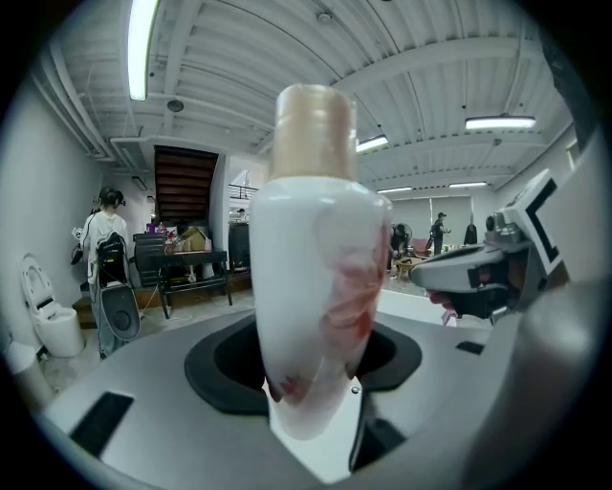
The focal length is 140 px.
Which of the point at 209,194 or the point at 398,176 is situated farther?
the point at 398,176

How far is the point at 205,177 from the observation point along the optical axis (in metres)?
2.69

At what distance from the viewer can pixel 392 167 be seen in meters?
3.50

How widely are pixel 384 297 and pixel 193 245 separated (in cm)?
264.1

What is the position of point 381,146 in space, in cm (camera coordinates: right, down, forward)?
(159.0, -203.8, 254.2)

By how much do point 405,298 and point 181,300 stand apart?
2978mm

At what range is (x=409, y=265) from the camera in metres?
2.66

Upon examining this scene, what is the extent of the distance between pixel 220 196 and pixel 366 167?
3.84 m

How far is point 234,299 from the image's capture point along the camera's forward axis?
2.22 metres

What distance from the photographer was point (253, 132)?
212.2cm

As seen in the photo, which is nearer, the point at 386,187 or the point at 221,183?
the point at 221,183

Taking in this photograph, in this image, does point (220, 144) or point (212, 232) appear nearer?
point (220, 144)

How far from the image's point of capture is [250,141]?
2.37 metres

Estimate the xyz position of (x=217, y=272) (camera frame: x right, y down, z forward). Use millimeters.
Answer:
(-1714, 579, 2497)

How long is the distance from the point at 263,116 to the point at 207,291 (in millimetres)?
3006

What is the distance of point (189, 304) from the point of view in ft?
5.91

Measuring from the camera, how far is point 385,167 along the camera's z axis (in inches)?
137.25

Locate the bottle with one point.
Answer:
[315,257]
